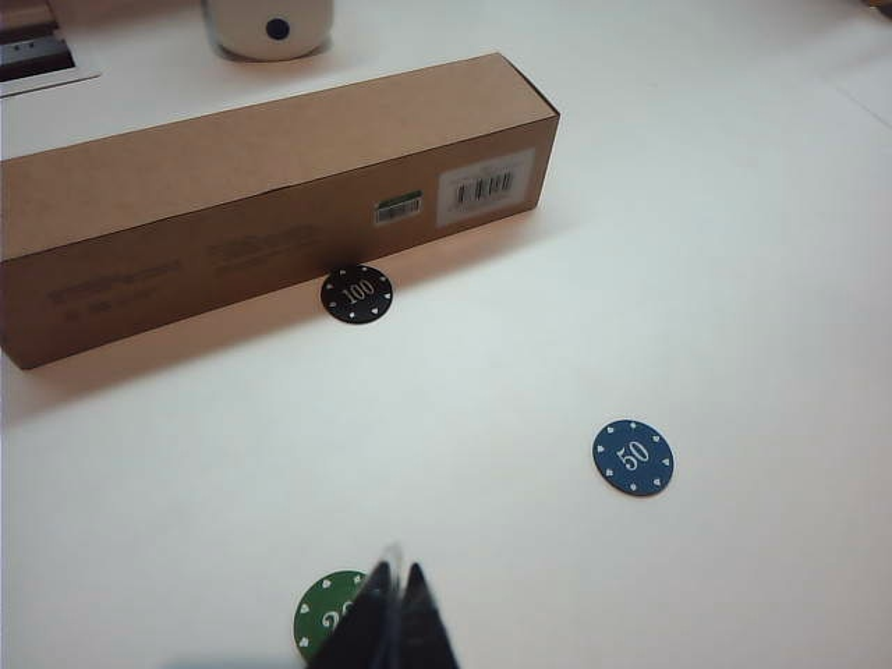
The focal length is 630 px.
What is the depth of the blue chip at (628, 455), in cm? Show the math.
True size: about 3.8 cm
Opposite edges: (596, 439), (670, 476)
Size in the image = sqrt((670 - 596)^2 + (476 - 439)^2) = 83 px
Depth = focal length * true size / size in the image = 630 * 3.8 / 83 = 28.8 cm
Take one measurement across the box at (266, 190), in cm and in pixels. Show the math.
True size: about 9.0 cm
Opposite edges: (241, 109), (296, 281)
Size in the image = sqrt((296 - 241)^2 + (281 - 109)^2) = 181 px
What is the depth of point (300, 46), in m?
0.45
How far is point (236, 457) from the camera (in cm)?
28.7
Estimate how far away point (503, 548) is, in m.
0.28
